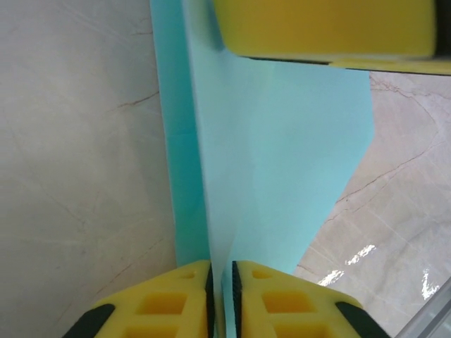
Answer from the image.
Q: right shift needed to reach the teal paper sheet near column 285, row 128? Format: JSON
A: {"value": true}
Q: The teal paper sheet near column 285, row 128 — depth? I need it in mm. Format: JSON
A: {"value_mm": 106}
